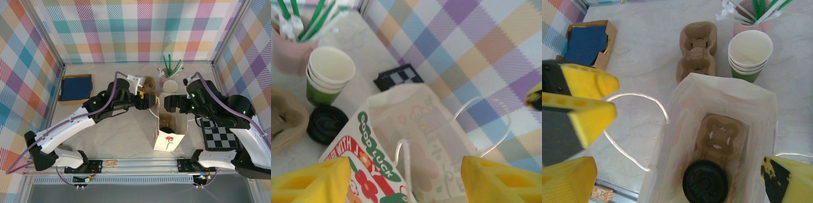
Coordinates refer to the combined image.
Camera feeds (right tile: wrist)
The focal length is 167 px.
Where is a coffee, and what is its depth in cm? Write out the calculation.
Position in the image: (705, 182)
Edges: (682, 181), (727, 181)
Size in pixels = 727 − 682 = 45 px
True size ≈ 8.6 cm
Depth = focal length × true size ÷ size in pixels = 167 × 8.6 ÷ 45 = 31.9 cm
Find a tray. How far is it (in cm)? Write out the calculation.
Position in the image: (697, 50)
Edges: (681, 52), (715, 53)
Size in pixels = √((715 − 681)² + (53 − 52)²) = 34 px
True size ≈ 9.7 cm
Depth = focal length × true size ÷ size in pixels = 167 × 9.7 ÷ 34 = 47.6 cm
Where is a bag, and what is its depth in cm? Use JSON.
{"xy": [728, 93], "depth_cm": 25.0}
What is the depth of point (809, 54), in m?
0.45
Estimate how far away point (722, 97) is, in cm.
28.6
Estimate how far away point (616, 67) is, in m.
0.64
